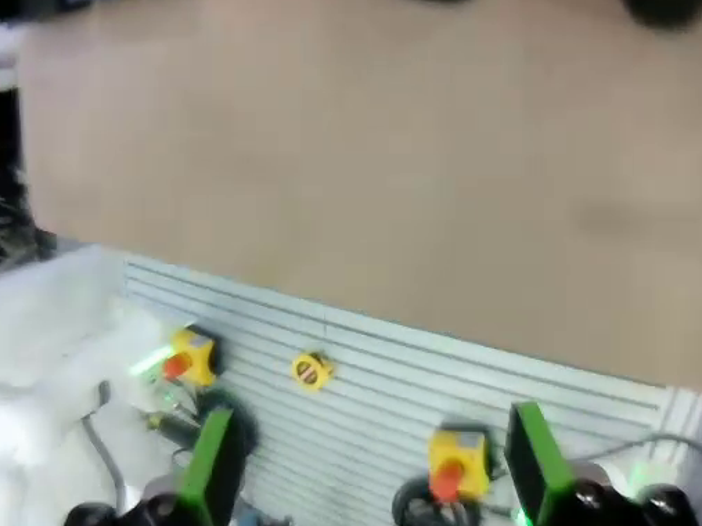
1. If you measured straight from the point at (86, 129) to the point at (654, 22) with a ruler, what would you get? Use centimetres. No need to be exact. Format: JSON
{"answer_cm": 73}
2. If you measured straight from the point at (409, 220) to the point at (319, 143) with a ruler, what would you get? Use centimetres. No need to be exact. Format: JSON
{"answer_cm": 12}
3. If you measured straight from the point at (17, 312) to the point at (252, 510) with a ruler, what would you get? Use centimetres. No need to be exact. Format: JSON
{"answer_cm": 132}
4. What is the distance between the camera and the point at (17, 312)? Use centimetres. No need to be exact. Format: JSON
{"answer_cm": 166}
